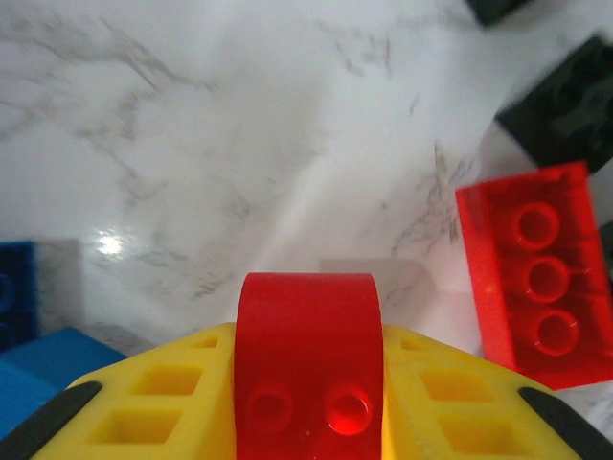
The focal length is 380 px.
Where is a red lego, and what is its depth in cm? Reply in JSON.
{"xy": [539, 277], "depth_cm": 11.1}
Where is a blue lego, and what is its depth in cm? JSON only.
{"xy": [36, 369], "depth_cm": 10.2}
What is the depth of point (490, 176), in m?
0.131
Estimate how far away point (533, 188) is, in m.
0.112
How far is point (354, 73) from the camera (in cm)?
13.1
